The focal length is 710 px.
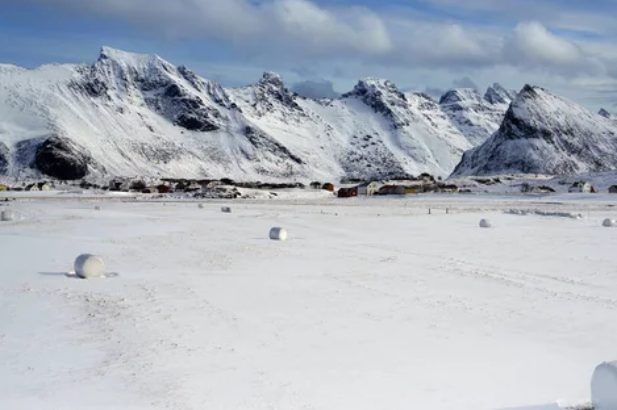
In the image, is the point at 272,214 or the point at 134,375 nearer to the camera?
the point at 134,375

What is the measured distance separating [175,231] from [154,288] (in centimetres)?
2291

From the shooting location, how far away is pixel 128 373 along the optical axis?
13606 mm

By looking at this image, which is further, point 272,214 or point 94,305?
point 272,214

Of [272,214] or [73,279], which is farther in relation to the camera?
[272,214]

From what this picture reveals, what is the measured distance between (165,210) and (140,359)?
6292 cm

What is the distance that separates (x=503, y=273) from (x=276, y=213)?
45.3 m

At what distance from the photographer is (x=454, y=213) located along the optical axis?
67956mm

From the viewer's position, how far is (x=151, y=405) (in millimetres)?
11831

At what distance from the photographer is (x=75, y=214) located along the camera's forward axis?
63.0 meters

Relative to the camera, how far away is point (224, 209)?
73.5 meters

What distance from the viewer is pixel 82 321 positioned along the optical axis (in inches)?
705

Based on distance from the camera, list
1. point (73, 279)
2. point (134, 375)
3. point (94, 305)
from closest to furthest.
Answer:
point (134, 375), point (94, 305), point (73, 279)

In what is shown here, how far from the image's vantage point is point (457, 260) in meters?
30.4

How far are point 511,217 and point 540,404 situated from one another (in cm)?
4930

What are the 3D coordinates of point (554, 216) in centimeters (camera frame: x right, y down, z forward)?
(2047, 94, 5857)

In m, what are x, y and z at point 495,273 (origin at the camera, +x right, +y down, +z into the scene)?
(6.98, 2.58, 26.41)

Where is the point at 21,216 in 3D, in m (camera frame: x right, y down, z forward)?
(-23.66, 0.92, 59.89)

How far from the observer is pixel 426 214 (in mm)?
65826

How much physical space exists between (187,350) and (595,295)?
13.4 m

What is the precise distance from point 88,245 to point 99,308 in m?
17.6

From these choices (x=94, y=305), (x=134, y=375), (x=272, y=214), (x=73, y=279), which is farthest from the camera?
(x=272, y=214)

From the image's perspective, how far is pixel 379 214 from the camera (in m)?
67.5
